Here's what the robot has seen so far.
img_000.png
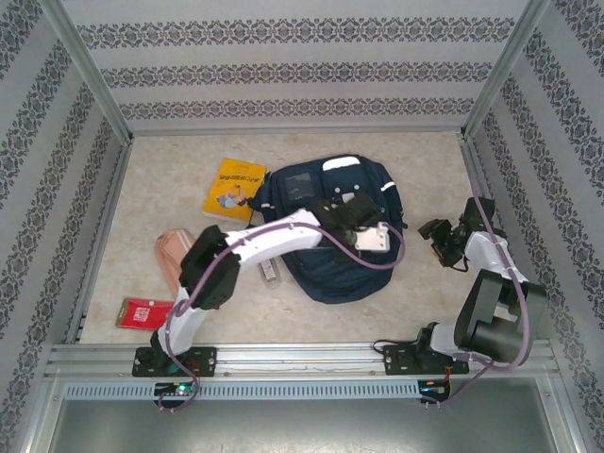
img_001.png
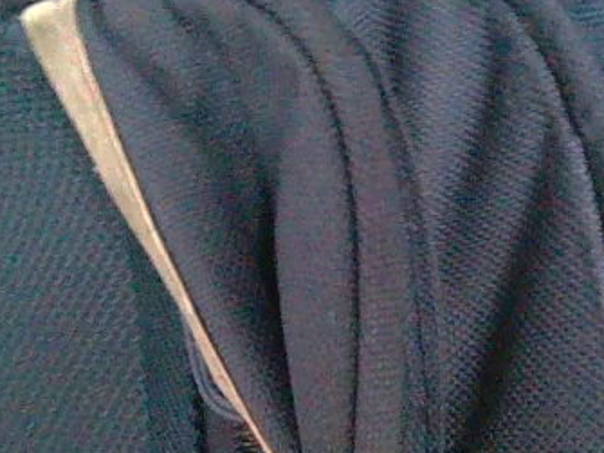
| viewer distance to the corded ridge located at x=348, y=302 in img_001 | 3.3 inches |
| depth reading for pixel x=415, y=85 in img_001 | 4.0 inches |
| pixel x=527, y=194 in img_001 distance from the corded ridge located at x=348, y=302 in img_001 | 1.2 inches |
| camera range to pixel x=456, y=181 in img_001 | 3.9 inches |
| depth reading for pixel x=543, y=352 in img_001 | 3.6 inches |
